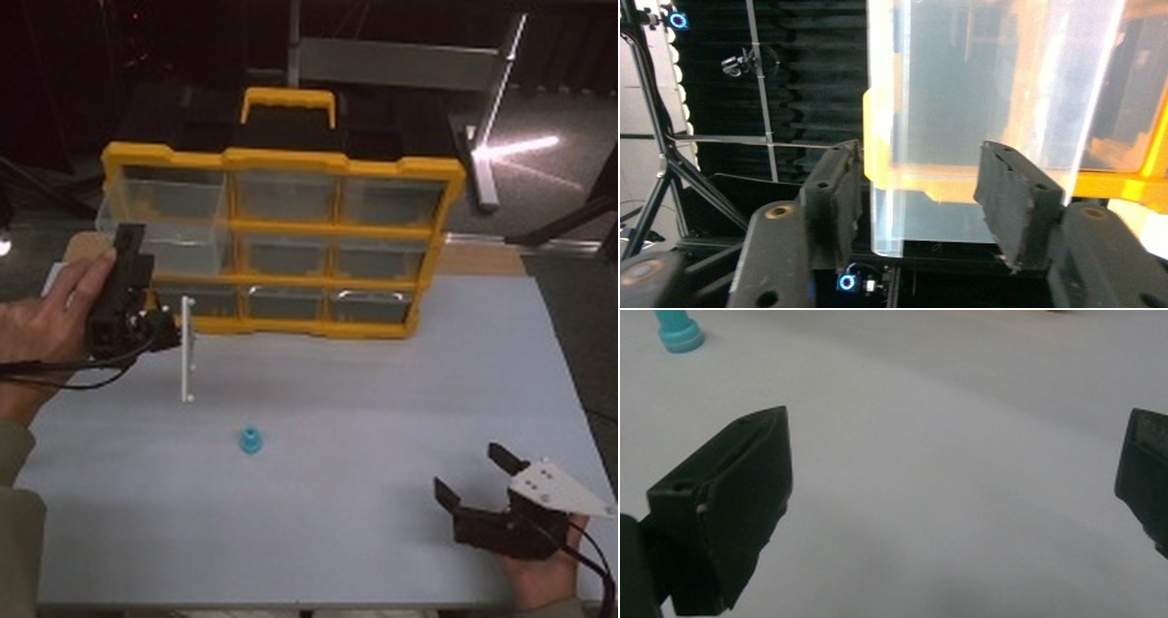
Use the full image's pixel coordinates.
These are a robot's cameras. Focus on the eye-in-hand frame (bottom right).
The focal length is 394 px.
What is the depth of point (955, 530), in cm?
16.9
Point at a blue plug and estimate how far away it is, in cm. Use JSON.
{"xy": [676, 325], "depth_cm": 26.8}
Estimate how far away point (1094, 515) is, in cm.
17.3
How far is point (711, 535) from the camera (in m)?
0.064
